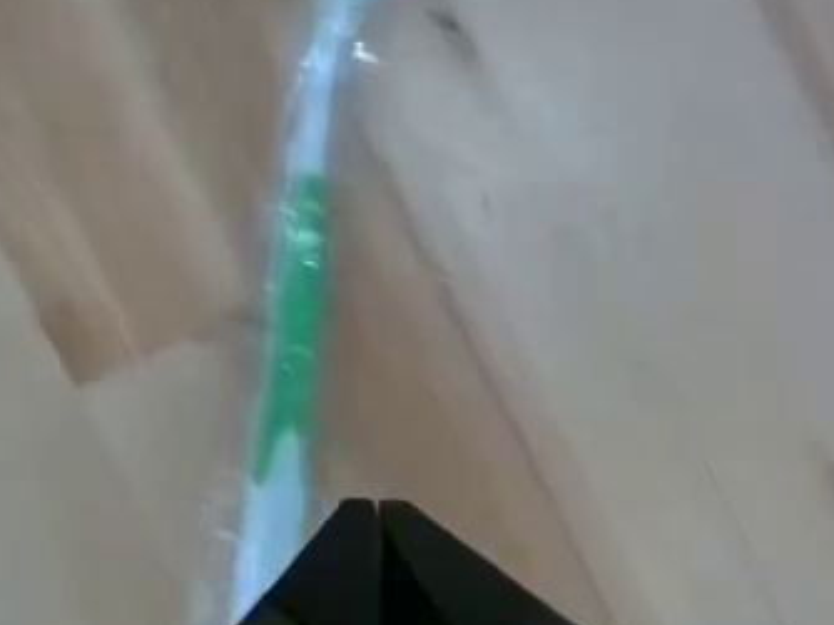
How far is the green wrapped toothbrush at 297,352 beyond where the jaws currently end, along the gripper axis? Give it in cm. Roughly is fine. Spell it out.

six centimetres

distance left right from fingers to the green wrapped toothbrush at 297,352? Give it in cm. Roughly is fine. Spell it out.

left: one centimetre

